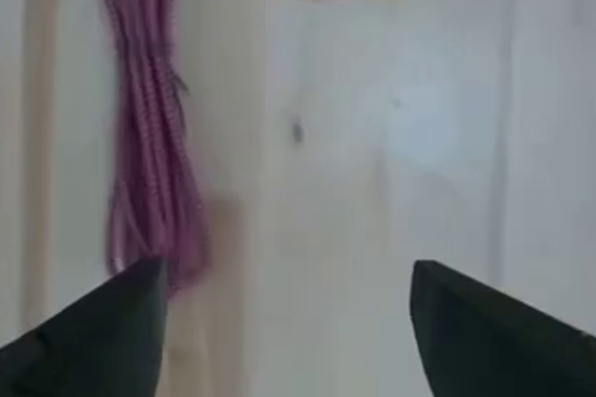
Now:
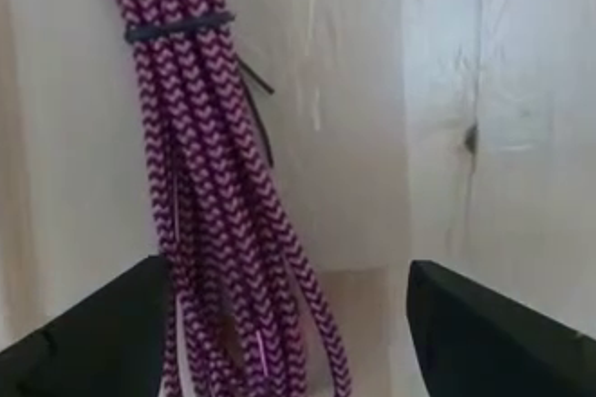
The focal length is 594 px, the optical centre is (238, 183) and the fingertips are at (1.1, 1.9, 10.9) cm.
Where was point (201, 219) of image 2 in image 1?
[142, 156]
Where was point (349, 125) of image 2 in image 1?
[231, 116]
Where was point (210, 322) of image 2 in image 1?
[139, 212]
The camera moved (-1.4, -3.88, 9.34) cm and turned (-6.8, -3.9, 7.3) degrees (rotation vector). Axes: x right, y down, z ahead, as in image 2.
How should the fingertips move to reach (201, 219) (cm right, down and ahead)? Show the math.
Match in image 1: (142, 156)
Lens distortion: small
With the camera's turn undone = (142, 156) rotated by (6.8, 3.9, -7.3) degrees = (175, 95)
Disparity in y = 95 - 219 = -124 px
Pixels from centre = 95 - 183 = -88 px
Depth = (focal length × move down - pixels from centre × move ahead) / disparity = (594 × (-3.88) - (-88) × 9.34) / (-124) = (-2304.72 - (-821.92)) / (-124) = -1482.8 / (-124) = 12.0 cm
Right of the camera = (x - centre x) × depth / focal length = (201 - 238) × 12.0 / 594 = -0.7 cm
Down from the camera = (y - centre y) × depth / focal length = (219 - 183) × 12.0 / 594 = 0.7 cm
From the fingertips = (right, down, depth) - fingertips = (-0.7, 0.7, 12.0) - (1.1, 1.9, 10.9) = (-1.8, -1.2, 1.1) cm
Would the fingertips close on that exact spot? maybe
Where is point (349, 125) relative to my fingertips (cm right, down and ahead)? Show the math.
Match in image 1: (231, 116)
Lens distortion: small
With the camera's turn undone = (231, 116) rotated by (6.8, 3.9, -7.3) degrees = (258, 42)
Disparity in x = 258 - 349 = -91 px
Pixels from centre = 258 - 238 = 20 px
Depth = (focal length × move right - pixels from centre × move ahead) / disparity = (594 × (-1.4) - 20 × 9.34) / (-91) = (-831.6 - 186.8) / (-91) = -1018.4 / (-91) = 11.2 cm
Right of the camera = (x - centre x) × depth / focal length = (349 - 238) × 11.2 / 594 = 2.1 cm
Down from the camera = (y - centre y) × depth / focal length = (125 - 183) × 11.2 / 594 = -1.1 cm
From the fingertips = (right, down, depth) - fingertips = (2.1, -1.1, 11.2) - (1.1, 1.9, 10.9) = (1.0, -3.0, 0.3) cm
Would the fingertips close on that exact spot? no
